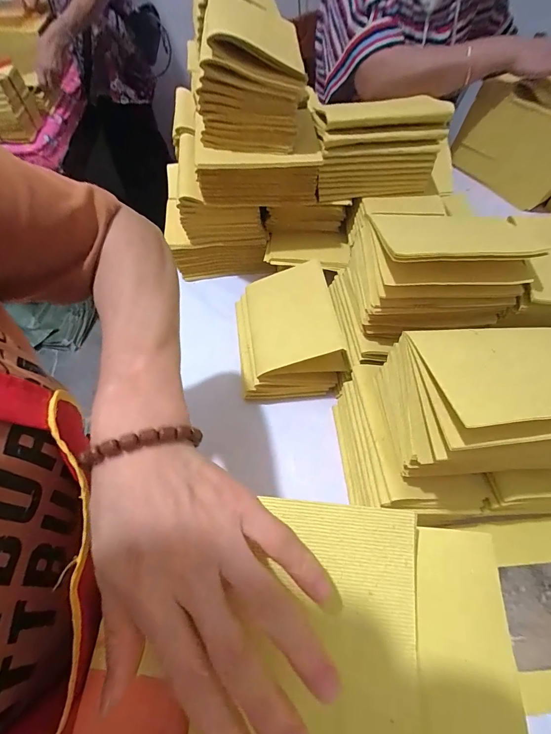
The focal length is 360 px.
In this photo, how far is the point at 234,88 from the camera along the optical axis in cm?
40.5

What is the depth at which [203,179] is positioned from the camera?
0.47 metres

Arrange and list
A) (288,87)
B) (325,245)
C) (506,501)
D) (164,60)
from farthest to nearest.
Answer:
(164,60), (325,245), (288,87), (506,501)

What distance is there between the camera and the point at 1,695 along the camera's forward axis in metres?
0.17

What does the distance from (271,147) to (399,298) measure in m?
0.26

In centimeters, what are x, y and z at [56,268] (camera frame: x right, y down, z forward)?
(-14.3, -6.5, 23.7)

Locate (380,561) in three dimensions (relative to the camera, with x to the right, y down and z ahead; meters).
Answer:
(0.058, 0.107, 0.199)

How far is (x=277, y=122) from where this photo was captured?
1.437 feet

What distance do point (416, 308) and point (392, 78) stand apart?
617mm

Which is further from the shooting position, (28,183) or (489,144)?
(489,144)

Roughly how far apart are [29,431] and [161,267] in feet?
0.47

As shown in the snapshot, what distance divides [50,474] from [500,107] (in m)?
0.95

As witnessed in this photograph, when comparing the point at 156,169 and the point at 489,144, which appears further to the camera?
the point at 156,169

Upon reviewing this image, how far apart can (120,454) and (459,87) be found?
93.1 cm

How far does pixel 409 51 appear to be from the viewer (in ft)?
2.15

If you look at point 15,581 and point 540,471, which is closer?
point 15,581

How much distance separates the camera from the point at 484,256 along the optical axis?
0.36 meters

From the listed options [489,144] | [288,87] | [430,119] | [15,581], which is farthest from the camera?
[489,144]

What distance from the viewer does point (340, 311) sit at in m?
0.52

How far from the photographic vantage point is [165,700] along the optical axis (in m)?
0.18

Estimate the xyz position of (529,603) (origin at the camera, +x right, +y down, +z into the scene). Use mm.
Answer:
(264, 246, 377)

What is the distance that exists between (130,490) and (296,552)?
0.09m

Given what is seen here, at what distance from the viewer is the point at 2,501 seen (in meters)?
0.18
